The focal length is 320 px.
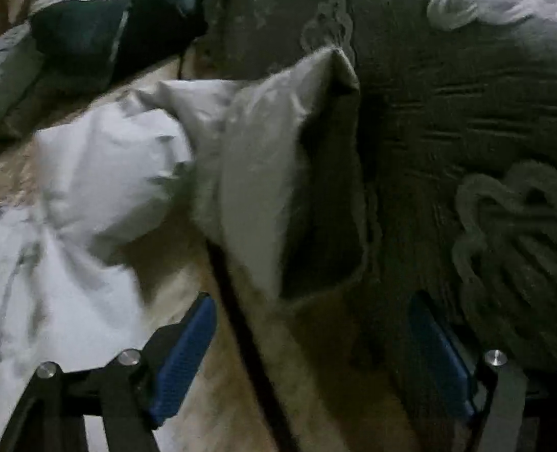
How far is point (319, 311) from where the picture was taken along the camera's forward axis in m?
0.238

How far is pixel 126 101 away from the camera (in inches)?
11.96

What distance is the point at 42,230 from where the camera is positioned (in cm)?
22.9

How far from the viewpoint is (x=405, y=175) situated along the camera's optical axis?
13.0cm

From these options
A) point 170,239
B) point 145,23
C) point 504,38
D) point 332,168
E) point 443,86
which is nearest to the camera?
point 504,38

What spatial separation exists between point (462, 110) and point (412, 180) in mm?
44

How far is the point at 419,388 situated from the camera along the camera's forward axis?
155 mm

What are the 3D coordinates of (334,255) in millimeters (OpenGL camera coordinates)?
(33, -18, -184)

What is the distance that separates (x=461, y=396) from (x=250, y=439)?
187 mm

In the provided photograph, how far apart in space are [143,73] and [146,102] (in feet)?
1.879

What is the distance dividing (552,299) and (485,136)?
5.6 cm

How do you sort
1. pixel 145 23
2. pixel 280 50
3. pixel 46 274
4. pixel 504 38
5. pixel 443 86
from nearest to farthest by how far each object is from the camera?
pixel 504 38
pixel 443 86
pixel 46 274
pixel 280 50
pixel 145 23

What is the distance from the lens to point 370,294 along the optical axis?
0.192 m

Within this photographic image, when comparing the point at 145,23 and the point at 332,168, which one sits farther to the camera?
the point at 145,23

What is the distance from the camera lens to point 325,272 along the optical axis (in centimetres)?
18.3

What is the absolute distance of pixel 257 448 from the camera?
0.185 metres

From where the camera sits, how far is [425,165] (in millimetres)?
116

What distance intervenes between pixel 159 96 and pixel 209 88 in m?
0.058

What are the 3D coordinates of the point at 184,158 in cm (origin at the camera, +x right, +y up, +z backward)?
(-8.6, 6.0, -27.2)

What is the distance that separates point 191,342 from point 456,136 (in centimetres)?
11.2

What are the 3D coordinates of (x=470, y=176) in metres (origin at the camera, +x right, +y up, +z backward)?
(0.066, 0.017, -0.093)

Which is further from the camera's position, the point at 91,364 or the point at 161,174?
the point at 161,174

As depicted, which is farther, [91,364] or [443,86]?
[91,364]
